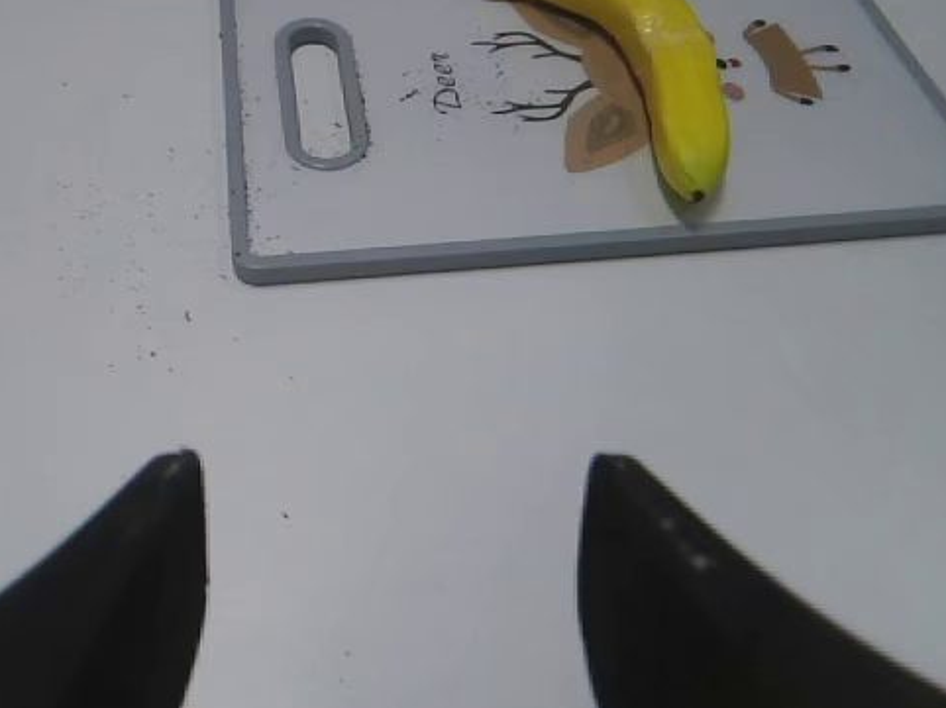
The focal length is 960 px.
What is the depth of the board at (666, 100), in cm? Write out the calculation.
True size ≈ 35.8 cm
Edges: (227, 123), (935, 87)
Size in the image = √((935 - 227)² + (123 - 87)²) = 709 px
Depth = focal length × true size / size in the image = 960 × 35.8 / 709 = 48.5 cm
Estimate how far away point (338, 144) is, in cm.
46.5
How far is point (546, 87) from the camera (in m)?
0.489
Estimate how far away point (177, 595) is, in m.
0.105
